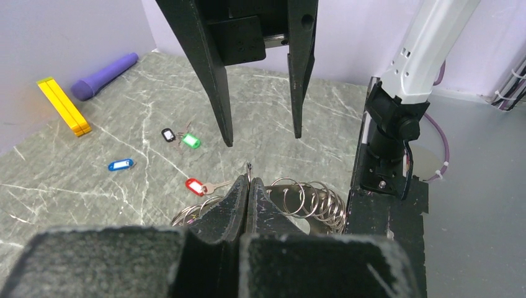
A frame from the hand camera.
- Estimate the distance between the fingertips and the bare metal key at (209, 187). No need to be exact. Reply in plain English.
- Close to 357 millimeters.
